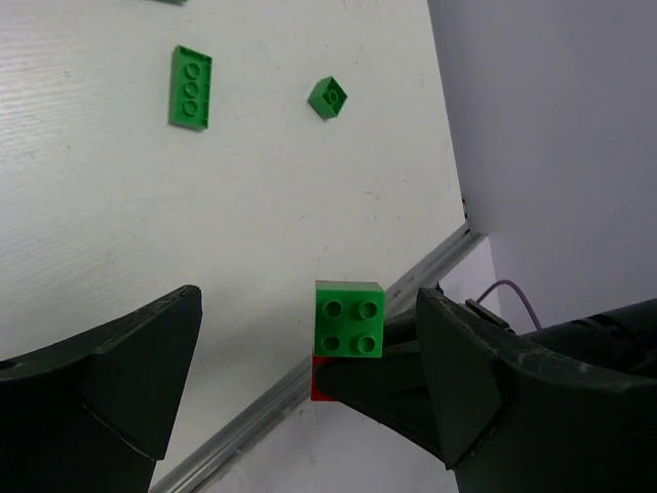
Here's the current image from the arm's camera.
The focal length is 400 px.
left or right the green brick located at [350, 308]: Right.
